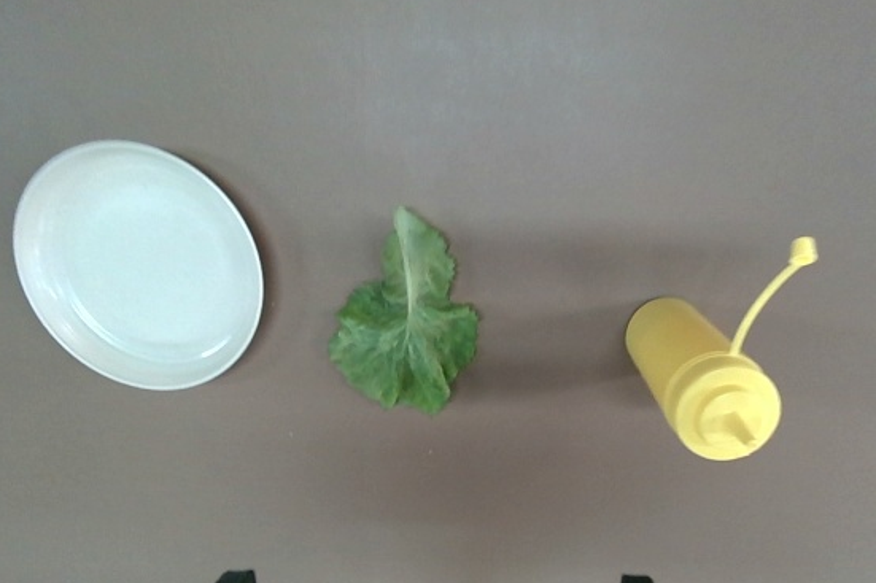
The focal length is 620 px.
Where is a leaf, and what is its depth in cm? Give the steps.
Pixel: (403, 343)
Edge pixels: (370, 397), (450, 256)
Apparent size = √((450 − 370)² + (397 − 256)²) = 162 px
True size ≈ 14.0 cm
Distance from the camera = focal length × true size ÷ apparent size = 620 × 14.0 ÷ 162 = 53.6 cm
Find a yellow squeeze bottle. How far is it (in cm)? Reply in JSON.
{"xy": [713, 391], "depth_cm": 28.6}
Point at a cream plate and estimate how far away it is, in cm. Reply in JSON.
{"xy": [137, 259], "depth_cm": 50.6}
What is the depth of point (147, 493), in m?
0.584
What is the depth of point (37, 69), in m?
0.467
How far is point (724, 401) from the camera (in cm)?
28.4
